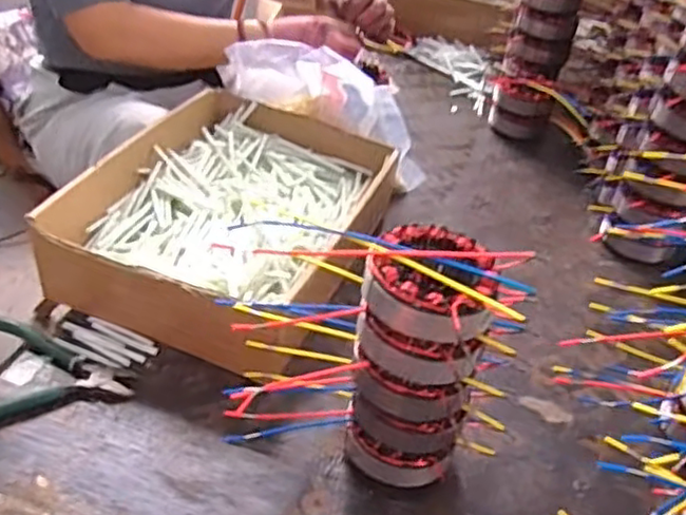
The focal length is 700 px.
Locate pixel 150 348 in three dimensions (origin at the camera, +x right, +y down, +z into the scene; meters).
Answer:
(-0.168, 0.079, 0.607)

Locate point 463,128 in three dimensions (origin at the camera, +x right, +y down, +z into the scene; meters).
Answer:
(0.176, -0.188, 1.013)

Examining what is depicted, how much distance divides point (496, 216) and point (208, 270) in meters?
0.391

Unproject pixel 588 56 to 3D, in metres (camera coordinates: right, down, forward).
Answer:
(0.384, -0.315, 1.091)

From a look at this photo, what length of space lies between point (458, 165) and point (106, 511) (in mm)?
621

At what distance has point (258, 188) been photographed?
0.727 m

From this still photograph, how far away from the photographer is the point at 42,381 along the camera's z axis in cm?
56.5

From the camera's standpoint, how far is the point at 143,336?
612 millimetres

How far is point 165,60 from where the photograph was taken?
3.024 ft

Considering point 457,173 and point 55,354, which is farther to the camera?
point 457,173

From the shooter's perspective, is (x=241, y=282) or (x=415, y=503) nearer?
(x=415, y=503)

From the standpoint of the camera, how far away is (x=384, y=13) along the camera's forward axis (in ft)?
3.185

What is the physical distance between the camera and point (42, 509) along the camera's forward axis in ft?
1.573

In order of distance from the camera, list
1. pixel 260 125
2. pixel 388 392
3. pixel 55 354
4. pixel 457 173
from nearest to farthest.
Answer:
1. pixel 388 392
2. pixel 55 354
3. pixel 260 125
4. pixel 457 173

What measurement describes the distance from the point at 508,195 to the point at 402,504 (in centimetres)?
48.0

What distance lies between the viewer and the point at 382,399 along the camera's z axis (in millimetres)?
472

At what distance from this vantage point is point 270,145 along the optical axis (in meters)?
0.785

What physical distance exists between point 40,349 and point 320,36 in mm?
552

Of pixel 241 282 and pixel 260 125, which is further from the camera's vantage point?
pixel 260 125

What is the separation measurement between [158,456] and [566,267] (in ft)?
1.600

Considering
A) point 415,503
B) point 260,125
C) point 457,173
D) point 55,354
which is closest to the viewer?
point 415,503

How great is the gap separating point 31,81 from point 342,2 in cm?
49.5

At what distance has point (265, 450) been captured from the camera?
1.783ft
